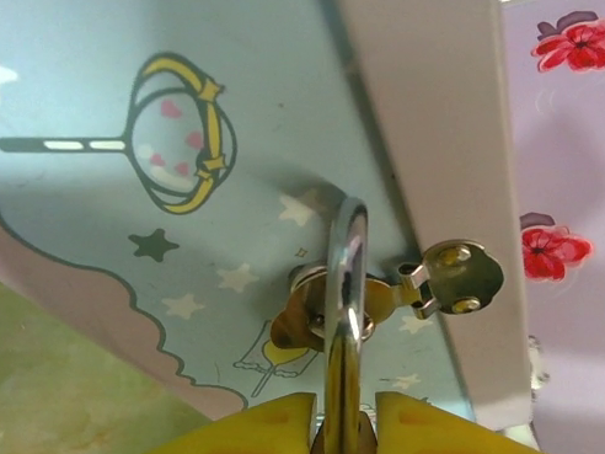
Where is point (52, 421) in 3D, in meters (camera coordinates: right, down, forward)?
(-0.057, 0.044, 0.113)

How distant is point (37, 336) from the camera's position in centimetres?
11.2

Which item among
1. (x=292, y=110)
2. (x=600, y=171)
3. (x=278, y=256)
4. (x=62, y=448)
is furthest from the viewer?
(x=600, y=171)

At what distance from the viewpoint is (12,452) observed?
0.341 ft

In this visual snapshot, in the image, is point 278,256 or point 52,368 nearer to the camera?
point 278,256

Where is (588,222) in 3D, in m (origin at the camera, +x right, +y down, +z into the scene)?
(0.349, -0.006, 0.563)

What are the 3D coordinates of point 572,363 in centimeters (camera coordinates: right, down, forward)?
(31.7, 16.1, 54.0)

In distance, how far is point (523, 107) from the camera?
2.040ft

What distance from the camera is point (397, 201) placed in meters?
0.072

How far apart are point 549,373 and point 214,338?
561 mm

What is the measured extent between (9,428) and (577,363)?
1.940ft

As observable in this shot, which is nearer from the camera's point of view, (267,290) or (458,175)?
(458,175)

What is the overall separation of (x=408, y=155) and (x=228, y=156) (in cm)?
2.5

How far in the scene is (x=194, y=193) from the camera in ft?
0.247

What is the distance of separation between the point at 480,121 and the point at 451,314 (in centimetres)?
4.1

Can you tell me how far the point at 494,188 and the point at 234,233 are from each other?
42mm

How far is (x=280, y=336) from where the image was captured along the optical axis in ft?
0.325

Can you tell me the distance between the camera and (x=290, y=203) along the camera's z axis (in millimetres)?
75

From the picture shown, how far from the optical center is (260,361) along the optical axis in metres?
0.109

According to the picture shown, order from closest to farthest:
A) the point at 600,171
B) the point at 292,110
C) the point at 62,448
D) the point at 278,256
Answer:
the point at 292,110
the point at 278,256
the point at 62,448
the point at 600,171

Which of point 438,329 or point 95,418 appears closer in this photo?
point 438,329

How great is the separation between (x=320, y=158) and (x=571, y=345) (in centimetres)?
59.0

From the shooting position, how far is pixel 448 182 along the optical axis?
6.9cm
